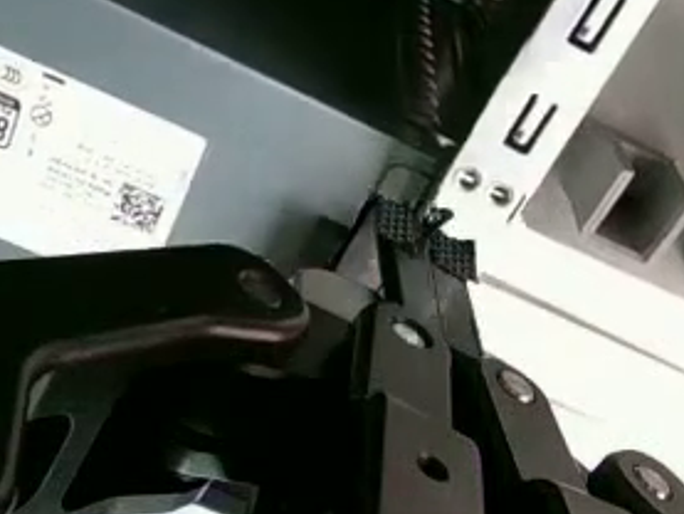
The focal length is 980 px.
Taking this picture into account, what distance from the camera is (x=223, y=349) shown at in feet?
0.34

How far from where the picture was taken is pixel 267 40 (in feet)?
0.71

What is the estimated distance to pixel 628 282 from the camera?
397 mm

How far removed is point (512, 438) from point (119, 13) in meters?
0.12

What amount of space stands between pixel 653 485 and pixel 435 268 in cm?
5.0

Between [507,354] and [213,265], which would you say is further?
[507,354]

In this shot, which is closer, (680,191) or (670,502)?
(670,502)

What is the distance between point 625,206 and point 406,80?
0.479 feet

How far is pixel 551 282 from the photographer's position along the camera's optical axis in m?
0.40

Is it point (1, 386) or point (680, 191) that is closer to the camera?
point (1, 386)

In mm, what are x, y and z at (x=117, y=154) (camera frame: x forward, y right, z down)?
(208, -47, -21)

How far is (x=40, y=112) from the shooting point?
0.20 m

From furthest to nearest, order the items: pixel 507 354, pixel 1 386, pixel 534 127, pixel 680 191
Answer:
pixel 507 354
pixel 680 191
pixel 534 127
pixel 1 386

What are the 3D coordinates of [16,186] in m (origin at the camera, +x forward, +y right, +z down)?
(0.213, -0.070, -0.015)

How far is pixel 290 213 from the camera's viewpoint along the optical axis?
0.698 ft

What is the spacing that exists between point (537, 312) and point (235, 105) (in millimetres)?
234

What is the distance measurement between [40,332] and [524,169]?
0.12 m

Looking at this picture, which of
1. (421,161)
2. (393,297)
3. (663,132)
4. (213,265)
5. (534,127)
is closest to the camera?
(213,265)

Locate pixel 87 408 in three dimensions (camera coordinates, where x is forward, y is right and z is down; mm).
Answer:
(95, -25, 15)

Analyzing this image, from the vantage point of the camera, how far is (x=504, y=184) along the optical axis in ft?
0.63

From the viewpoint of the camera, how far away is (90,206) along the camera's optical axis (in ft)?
0.70

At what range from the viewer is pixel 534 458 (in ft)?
0.37

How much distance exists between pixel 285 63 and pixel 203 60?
0.02m
